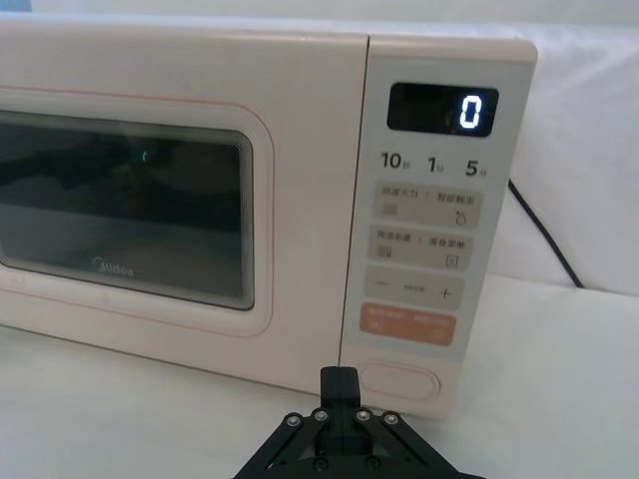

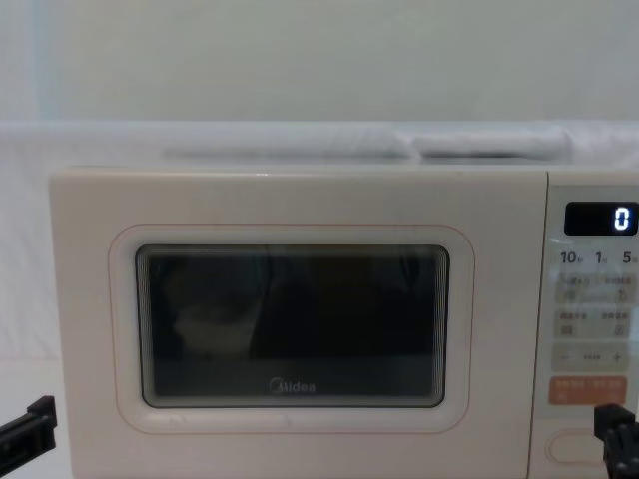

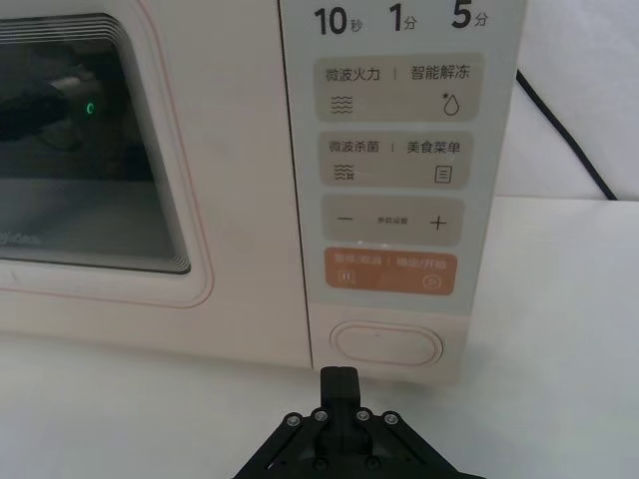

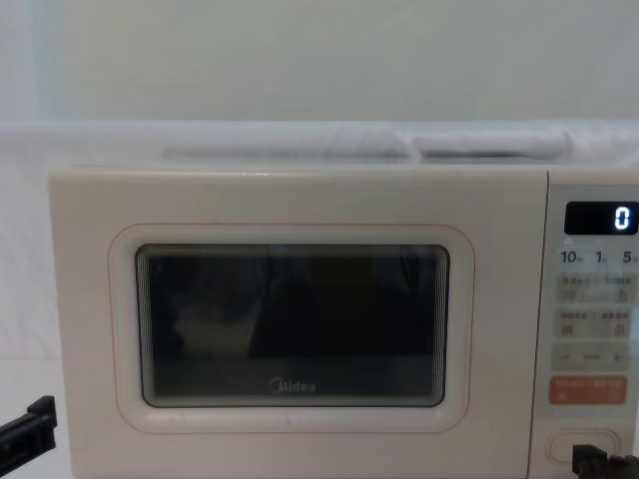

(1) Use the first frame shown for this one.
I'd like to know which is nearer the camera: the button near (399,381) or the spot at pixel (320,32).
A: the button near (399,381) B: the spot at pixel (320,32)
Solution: B
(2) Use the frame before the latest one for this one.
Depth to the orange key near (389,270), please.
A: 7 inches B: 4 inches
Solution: A
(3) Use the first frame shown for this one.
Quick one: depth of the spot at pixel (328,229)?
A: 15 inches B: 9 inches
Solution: B
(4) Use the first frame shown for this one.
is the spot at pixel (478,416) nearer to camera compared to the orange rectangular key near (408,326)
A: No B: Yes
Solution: A
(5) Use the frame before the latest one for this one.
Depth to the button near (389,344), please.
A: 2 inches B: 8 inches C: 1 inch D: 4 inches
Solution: B
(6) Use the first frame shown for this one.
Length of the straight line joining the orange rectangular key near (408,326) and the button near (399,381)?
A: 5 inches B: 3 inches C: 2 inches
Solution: C
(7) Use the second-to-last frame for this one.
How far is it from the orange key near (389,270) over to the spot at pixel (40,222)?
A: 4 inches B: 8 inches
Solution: B
